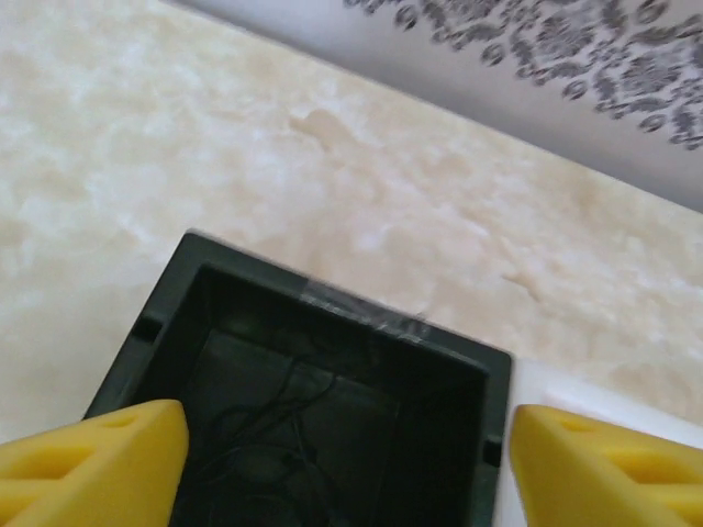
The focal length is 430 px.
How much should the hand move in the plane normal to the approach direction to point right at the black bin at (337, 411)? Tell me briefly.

Move 0.4 centimeters left and 7.7 centimeters down.

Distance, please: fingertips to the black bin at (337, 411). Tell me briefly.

That's about 11.3 centimeters.

